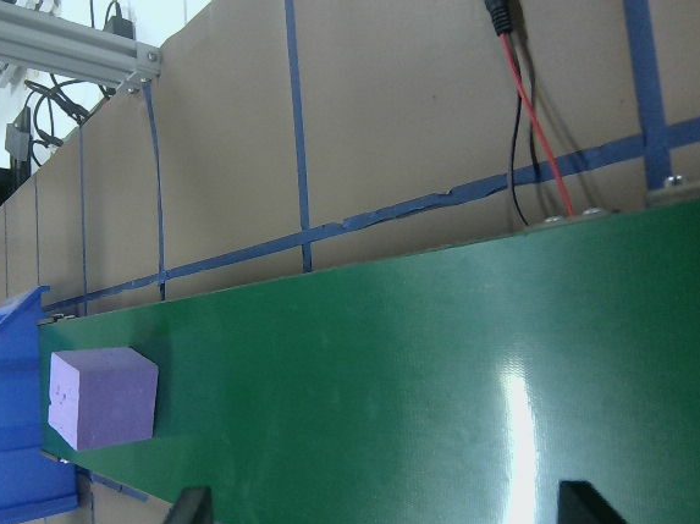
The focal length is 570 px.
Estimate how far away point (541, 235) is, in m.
0.200
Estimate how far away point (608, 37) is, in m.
0.252
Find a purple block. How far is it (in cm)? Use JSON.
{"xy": [102, 390], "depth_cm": 42.1}
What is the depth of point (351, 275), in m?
0.272
